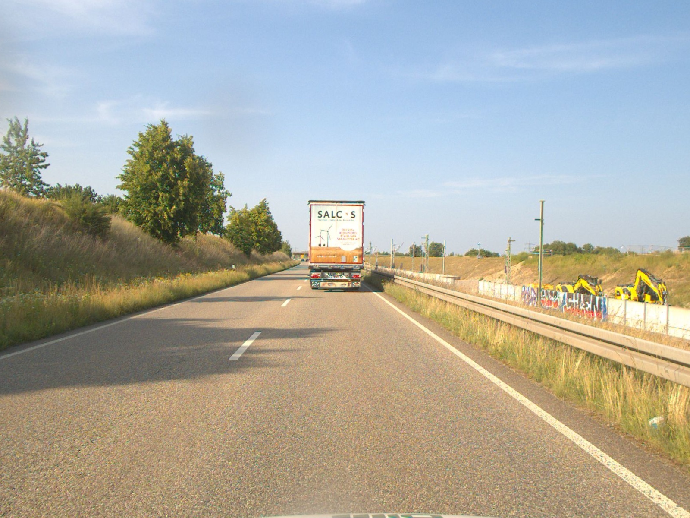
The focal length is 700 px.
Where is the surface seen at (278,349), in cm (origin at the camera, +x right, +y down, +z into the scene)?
(-114, 147, 1194)

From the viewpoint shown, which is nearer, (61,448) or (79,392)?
(61,448)

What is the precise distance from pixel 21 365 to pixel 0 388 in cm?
185

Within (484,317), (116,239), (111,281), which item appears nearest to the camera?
(484,317)

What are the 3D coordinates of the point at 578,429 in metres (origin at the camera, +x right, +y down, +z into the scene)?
(2.18, 1.52, 6.48)

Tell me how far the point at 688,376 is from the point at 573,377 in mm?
2286

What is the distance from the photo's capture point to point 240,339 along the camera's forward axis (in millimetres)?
13450

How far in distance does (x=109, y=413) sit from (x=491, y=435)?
3753 mm

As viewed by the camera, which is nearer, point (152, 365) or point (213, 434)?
point (213, 434)

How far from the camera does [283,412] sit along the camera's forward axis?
7129mm

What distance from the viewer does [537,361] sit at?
9.47m

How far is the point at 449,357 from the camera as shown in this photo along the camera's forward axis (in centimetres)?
1121

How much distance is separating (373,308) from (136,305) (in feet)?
23.8

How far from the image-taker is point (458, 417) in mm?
6872

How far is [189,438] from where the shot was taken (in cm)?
607

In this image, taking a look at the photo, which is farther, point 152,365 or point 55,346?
point 55,346

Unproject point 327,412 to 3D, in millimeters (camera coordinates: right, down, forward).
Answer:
(-177, 1492, 7125)

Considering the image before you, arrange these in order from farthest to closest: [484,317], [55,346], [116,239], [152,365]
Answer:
[116,239]
[484,317]
[55,346]
[152,365]

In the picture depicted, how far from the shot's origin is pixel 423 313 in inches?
774

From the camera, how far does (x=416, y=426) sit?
21.4 ft

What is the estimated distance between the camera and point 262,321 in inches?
683

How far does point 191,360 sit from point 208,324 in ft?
19.6

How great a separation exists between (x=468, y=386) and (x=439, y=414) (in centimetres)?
174
